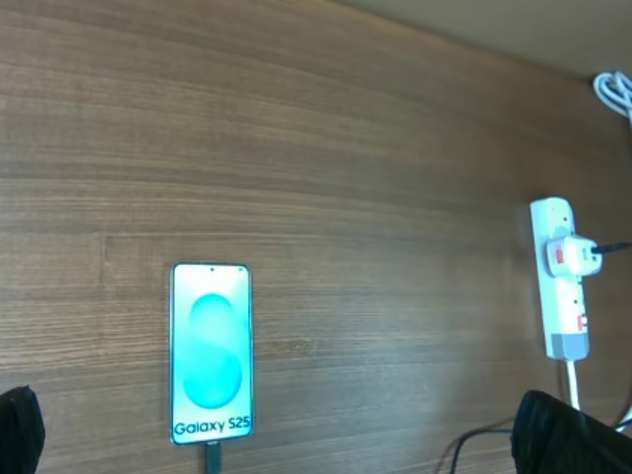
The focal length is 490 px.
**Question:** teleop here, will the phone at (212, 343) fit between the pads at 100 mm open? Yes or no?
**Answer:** Yes.

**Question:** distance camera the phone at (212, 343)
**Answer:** 0.409 m.

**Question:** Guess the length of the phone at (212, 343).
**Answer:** 0.144 m.

